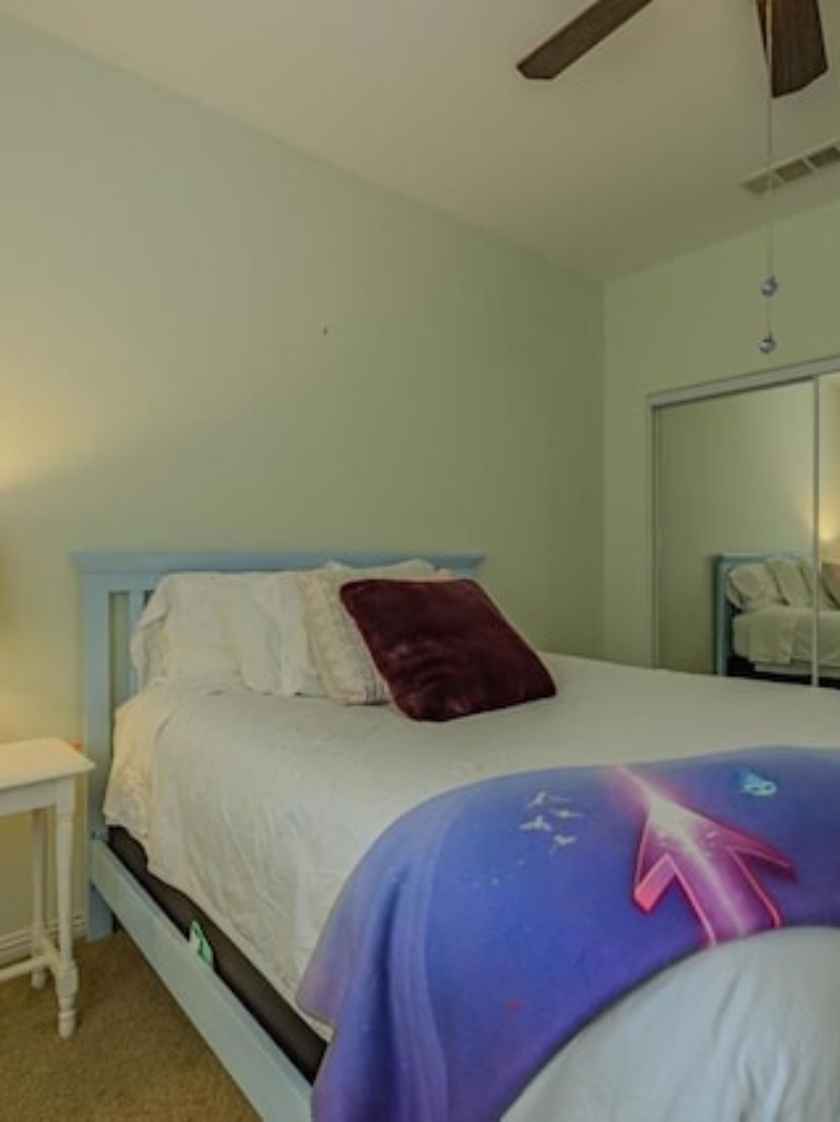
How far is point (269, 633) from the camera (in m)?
1.980
